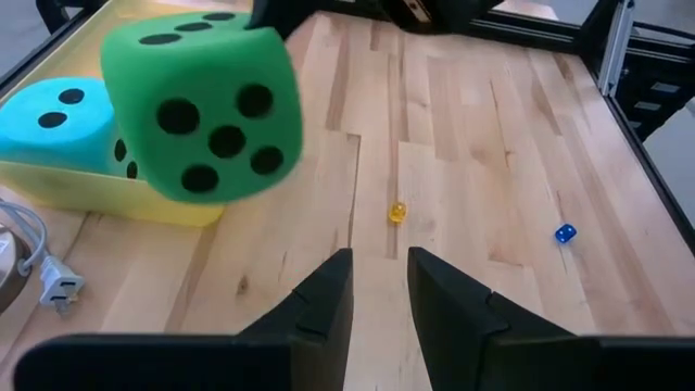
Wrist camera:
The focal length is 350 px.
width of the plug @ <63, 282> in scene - 3 centimetres
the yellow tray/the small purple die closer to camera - The yellow tray
